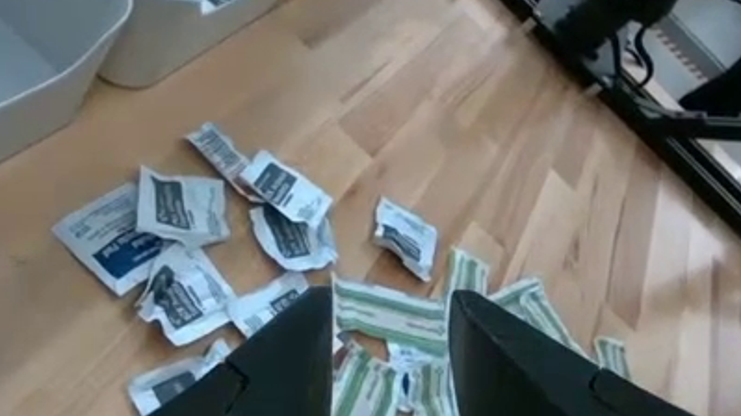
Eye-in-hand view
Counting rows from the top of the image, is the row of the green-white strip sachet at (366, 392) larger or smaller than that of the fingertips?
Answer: larger
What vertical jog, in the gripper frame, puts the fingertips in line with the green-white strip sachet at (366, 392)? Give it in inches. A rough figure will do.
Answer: 6 down
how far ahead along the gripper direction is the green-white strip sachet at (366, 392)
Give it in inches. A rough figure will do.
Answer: 7
